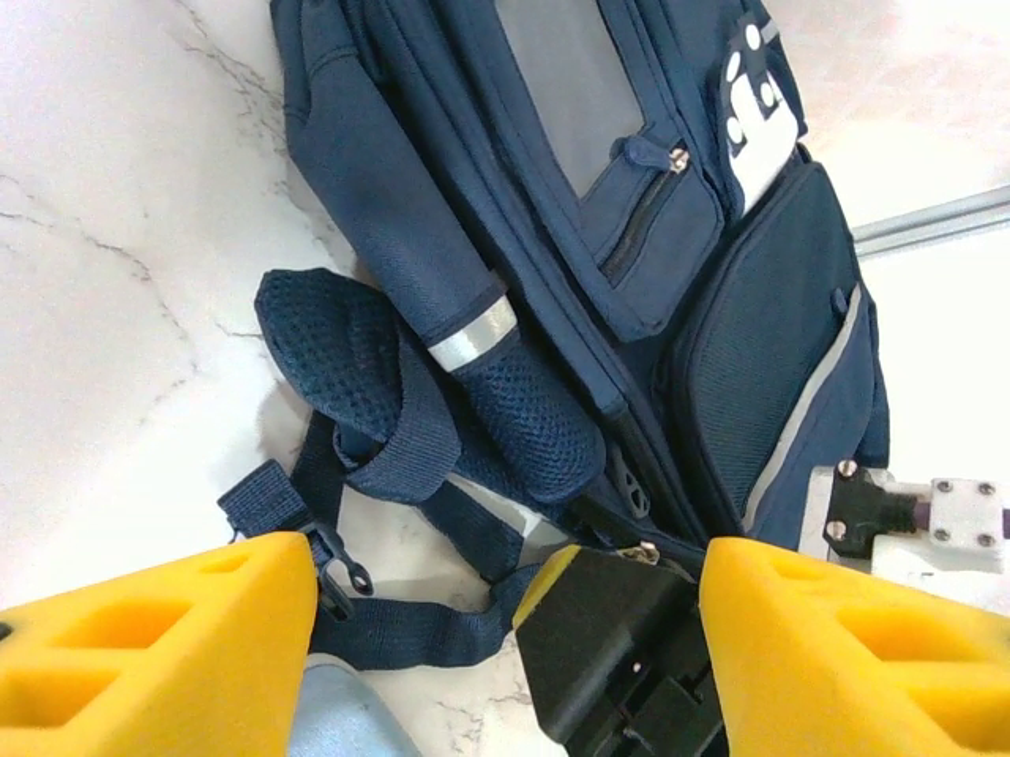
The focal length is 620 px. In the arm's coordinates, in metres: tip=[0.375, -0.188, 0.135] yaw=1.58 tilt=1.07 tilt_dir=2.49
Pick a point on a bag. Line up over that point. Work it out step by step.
Bag: at (619, 327)
Where the gripper would land: (187, 546)
Offset right in the picture ≈ 0.129 m
Offset up in the picture ≈ 0.085 m
Picture right, in the arm's axes = (cos(yaw), sin(yaw)) = (cos(1.58), sin(1.58)) = (-0.009, 1.000)
Picture up, in the arm's axes = (-sin(yaw), cos(yaw)) = (-1.000, -0.009)
Move = offset right · picture right + offset up · picture up = 0.129 · (-0.009, 1.000) + 0.085 · (-1.000, -0.009) = (-0.086, 0.128) m
New position = tip + move = (0.375, -0.188) + (-0.086, 0.128) = (0.289, -0.060) m
Length of the move = √((-0.086)² + 0.128²) = 0.154 m
Already lined up (within 0.02 m)? 0.154 ≥ 0.02, so no
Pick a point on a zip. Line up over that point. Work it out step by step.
Zip: at (639, 150)
Where the gripper would land: (187, 546)
Offset right in the picture ≈ 0.149 m
Offset up in the picture ≈ 0.175 m
Picture right, in the arm's axes = (cos(yaw), sin(yaw)) = (cos(1.58), sin(1.58)) = (-0.009, 1.000)
Picture up, in the arm's axes = (-sin(yaw), cos(yaw)) = (-1.000, -0.009)
Move = offset right · picture right + offset up · picture up = 0.149 · (-0.009, 1.000) + 0.175 · (-1.000, -0.009) = (-0.176, 0.147) m
New position = tip + move = (0.375, -0.188) + (-0.176, 0.147) = (0.199, -0.041) m
Length of the move = √((-0.176)² + 0.147²) = 0.229 m
Already lined up (within 0.02 m)? 0.229 ≥ 0.02, so no
